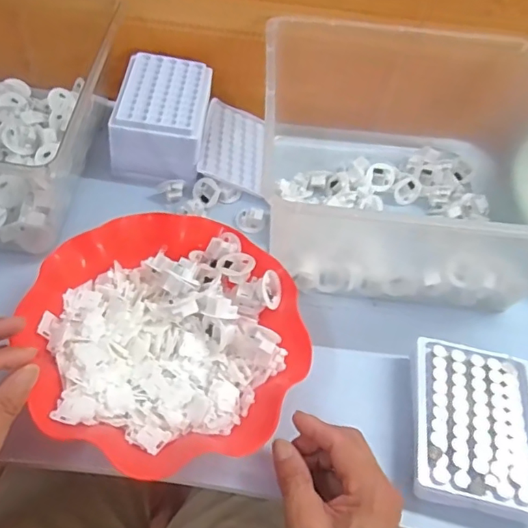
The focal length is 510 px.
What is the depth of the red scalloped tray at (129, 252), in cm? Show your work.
Edge pixels: (10, 344), (311, 344)
True span ~ 24.7 cm
Span in pixels = 311 - 10 = 301 px
Distance from the camera = focal length * true span / span in pixels = 510 * 24.7 / 301 = 41.9 cm
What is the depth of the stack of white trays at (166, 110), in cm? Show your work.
Edge pixels: (168, 56), (146, 180)
True span ~ 14.7 cm
Span in pixels = sqrt((168 - 146)**2 + (180 - 56)**2) = 126 px
Distance from the camera = focal length * true span / span in pixels = 510 * 14.7 / 126 = 59.5 cm
